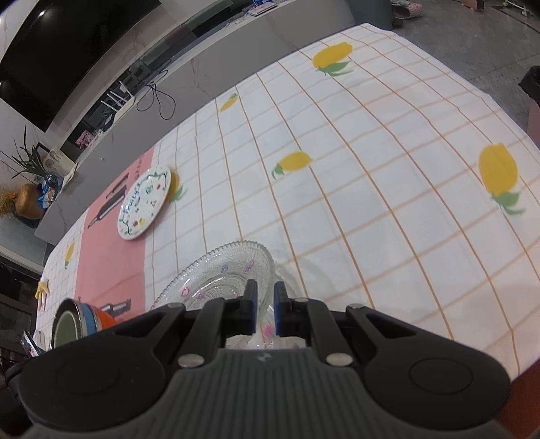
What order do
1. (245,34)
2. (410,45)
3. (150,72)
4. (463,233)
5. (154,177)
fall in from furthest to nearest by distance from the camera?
(150,72)
(245,34)
(154,177)
(410,45)
(463,233)

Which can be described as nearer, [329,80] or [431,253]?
[431,253]

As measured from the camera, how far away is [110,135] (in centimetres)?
130.9

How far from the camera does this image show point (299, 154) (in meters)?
0.29

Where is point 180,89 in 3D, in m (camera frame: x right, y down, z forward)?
(-0.494, -0.796, 1.239)

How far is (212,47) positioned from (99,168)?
3.624 ft

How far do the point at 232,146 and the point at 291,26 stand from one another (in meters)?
1.24

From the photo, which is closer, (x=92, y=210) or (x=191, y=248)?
(x=191, y=248)

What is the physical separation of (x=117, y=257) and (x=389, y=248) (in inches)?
16.46

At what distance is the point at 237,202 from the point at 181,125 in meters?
0.29

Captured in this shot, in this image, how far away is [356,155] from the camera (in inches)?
9.74

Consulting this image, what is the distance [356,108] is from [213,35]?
1401mm

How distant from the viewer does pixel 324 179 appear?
25.5 cm

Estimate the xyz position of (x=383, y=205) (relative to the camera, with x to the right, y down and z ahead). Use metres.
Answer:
(0.107, -0.021, 0.212)

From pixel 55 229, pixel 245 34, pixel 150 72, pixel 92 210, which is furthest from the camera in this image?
pixel 55 229

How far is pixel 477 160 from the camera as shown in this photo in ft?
0.58

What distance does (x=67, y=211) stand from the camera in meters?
1.64

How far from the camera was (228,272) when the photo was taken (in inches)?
7.21

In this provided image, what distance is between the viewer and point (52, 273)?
0.60 meters

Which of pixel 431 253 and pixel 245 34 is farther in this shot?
pixel 245 34

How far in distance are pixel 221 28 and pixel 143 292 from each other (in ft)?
5.14

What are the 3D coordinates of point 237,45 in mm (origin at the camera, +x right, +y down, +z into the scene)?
(-156, -997, 1113)

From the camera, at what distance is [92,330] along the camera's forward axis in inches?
8.69
